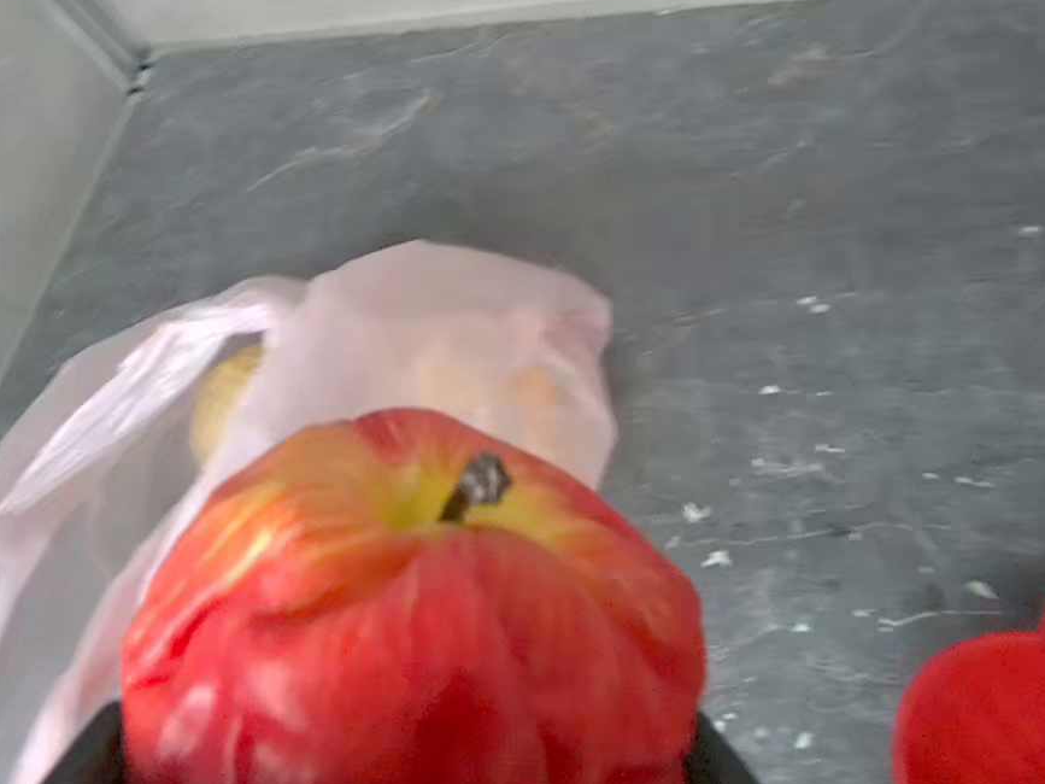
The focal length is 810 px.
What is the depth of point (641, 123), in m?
0.552
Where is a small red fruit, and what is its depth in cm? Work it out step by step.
Location: (415, 663)
Endpoints: (124, 706), (696, 706)
Apparent size = 696 - 124 = 572 px
Actual size ~ 5.2 cm
Distance from the camera = focal length * actual size / apparent size = 810 * 5.2 / 572 = 7.4 cm
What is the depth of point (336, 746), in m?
0.064
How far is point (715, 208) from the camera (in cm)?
50.2
